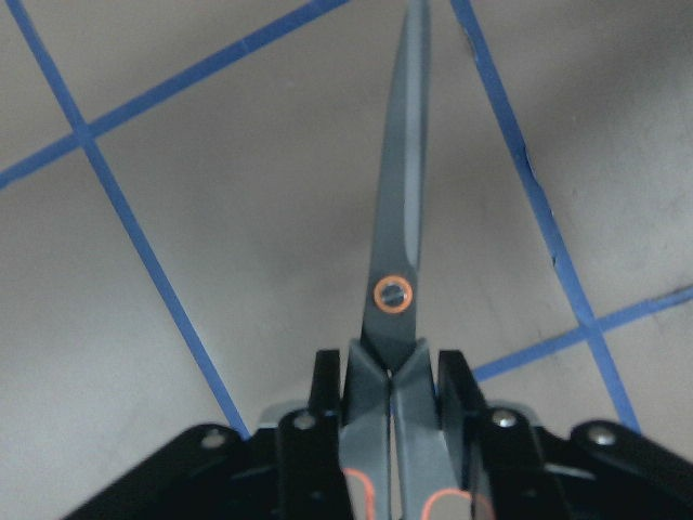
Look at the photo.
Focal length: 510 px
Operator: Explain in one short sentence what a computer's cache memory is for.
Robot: Cache memory keeps frequently used data close to the processor so it can be reached quickly.
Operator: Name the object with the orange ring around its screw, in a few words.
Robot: A pair of scissors
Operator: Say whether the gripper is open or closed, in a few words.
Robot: Closed on an object
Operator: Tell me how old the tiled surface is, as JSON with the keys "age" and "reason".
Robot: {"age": null, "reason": "The age of the tiled surface can't be told from a photo."}
Operator: Need depth of the scissors at (392, 217) from the camera. Tell me briefly.
Robot: Its depth is about 14.3 centimetres.
